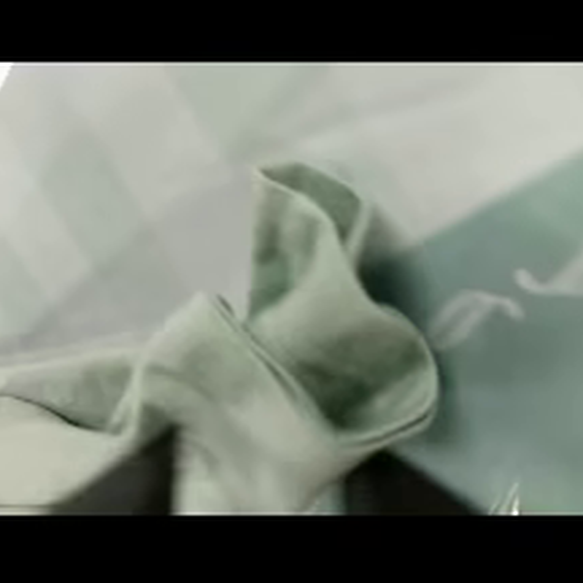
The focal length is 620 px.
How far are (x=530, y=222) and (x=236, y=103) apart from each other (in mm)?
81

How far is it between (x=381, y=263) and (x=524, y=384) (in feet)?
0.15

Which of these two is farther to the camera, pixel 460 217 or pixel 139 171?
pixel 139 171

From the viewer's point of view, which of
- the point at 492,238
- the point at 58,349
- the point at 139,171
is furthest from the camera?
the point at 58,349

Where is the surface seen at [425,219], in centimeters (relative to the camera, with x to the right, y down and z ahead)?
(3.1, -1.7, 14.9)

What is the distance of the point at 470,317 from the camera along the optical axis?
0.15 metres

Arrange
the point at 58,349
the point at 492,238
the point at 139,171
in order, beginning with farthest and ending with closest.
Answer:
the point at 58,349
the point at 139,171
the point at 492,238

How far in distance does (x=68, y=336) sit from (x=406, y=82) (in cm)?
18.9

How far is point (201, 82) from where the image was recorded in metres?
0.17

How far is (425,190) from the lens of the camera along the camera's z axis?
14.5cm

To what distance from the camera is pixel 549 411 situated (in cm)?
15.0

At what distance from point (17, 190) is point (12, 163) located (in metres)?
0.01

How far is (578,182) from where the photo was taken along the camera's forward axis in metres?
0.13

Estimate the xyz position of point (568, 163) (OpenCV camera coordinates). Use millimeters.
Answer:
(54, -25, 127)

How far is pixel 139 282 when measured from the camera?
222 mm

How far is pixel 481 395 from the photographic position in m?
0.16

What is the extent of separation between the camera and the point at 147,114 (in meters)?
0.19

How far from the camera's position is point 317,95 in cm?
15.2

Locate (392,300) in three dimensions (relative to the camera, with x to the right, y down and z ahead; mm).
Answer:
(26, 2, 161)

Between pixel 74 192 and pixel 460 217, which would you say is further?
pixel 74 192

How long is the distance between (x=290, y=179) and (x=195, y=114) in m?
0.04

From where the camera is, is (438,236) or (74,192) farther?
(74,192)

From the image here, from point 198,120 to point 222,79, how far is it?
1.5 centimetres
